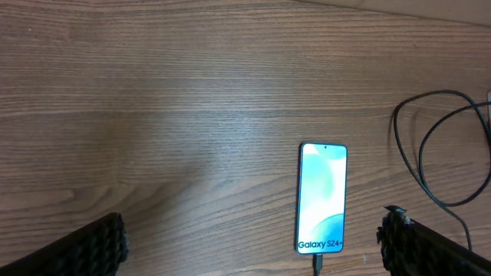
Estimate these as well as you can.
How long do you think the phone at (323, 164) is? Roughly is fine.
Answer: 16 centimeters
